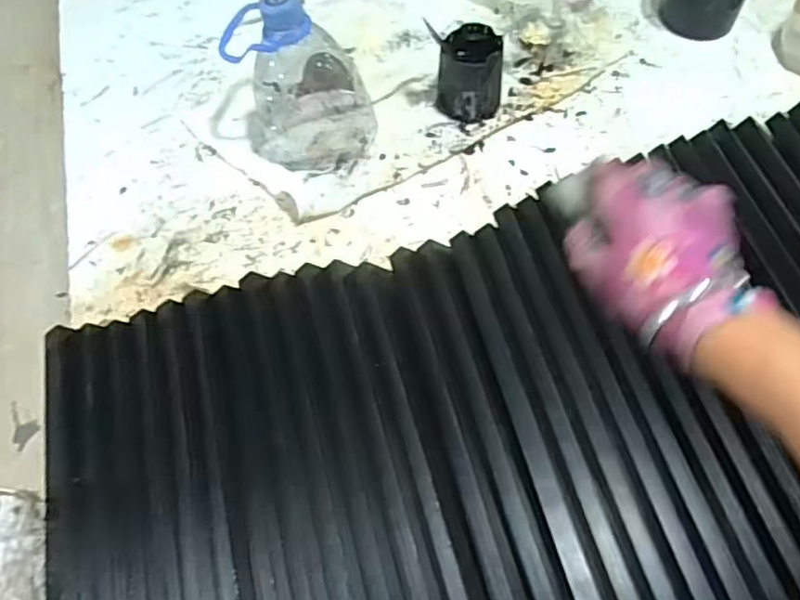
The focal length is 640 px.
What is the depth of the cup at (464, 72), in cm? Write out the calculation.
Opposite edges: (466, 23), (466, 123)
Physical size ≈ 9.0 cm
Size in pixels = 123 - 23 = 100 px
Distance = focal length × physical size / size in pixels = 640 × 9.0 / 100 = 57.6 cm
